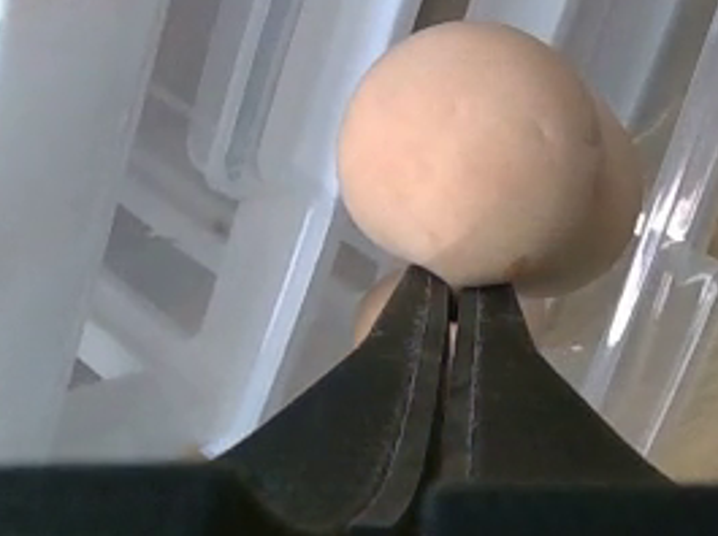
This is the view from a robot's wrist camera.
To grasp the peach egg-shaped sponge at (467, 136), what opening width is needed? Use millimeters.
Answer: Approximately 35 millimeters
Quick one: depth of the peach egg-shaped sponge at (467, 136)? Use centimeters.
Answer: Approximately 13.1 centimeters
